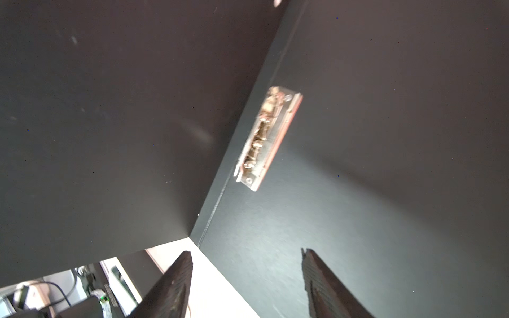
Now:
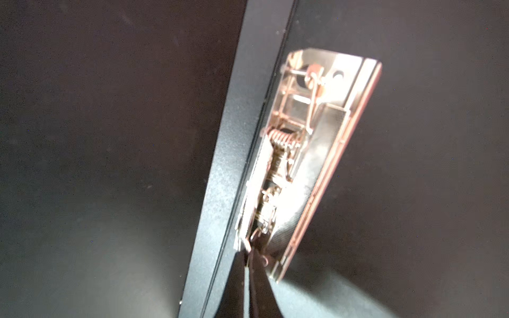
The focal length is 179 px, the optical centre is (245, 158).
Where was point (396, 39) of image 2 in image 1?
[318, 102]
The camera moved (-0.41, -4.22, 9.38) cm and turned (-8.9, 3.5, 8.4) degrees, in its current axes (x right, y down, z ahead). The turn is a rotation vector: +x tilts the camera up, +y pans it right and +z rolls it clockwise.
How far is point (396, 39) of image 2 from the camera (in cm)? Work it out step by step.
Match in image 1: (318, 102)
Lens distortion: small, but non-square pixels can throw off triangulation
Depth ~ 6.0 cm
